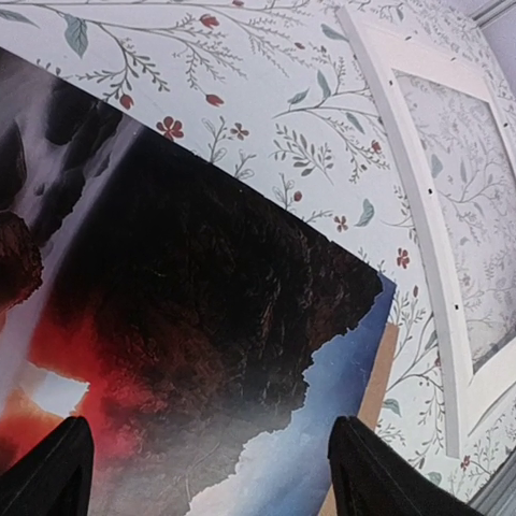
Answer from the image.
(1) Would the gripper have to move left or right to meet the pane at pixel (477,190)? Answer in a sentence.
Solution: Relative to the gripper, the pane at pixel (477,190) is on the right.
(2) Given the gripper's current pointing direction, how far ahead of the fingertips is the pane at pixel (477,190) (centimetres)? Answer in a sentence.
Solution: Counting only the direction the gripper points, the pane at pixel (477,190) is ahead of the jaw tips by 27.2cm.
